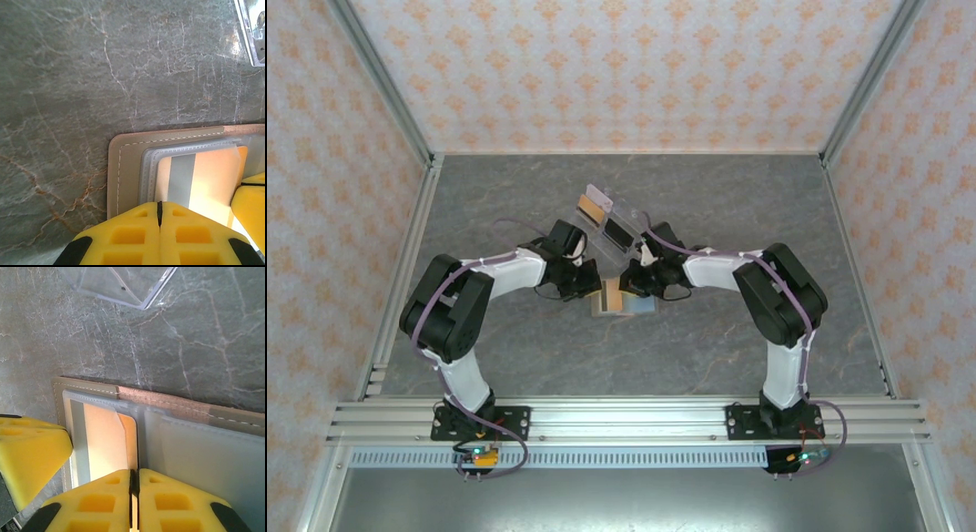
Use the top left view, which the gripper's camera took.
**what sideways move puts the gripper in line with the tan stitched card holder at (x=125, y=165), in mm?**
left: 14 millimeters

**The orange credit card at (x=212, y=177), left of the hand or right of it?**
right

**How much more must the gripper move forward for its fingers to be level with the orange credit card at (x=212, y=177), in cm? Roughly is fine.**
around 2 centimeters

